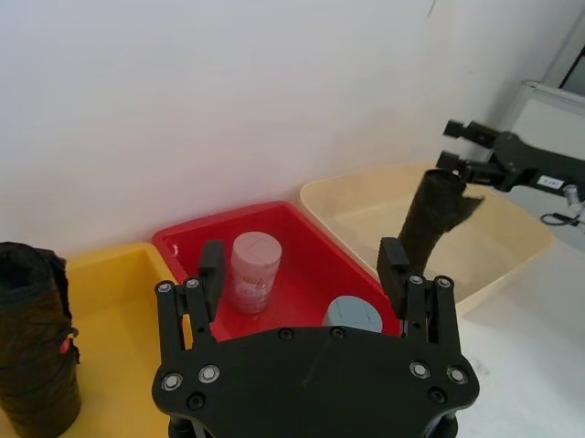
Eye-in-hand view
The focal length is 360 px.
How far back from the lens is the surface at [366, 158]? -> 0.606 metres
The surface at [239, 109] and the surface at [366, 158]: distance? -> 0.302 metres
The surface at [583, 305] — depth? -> 0.642 metres
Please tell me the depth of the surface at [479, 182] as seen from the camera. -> 0.349 metres
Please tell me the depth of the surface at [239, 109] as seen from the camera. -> 0.363 metres
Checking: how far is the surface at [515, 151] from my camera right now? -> 0.353 metres
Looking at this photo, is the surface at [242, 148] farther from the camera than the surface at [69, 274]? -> yes
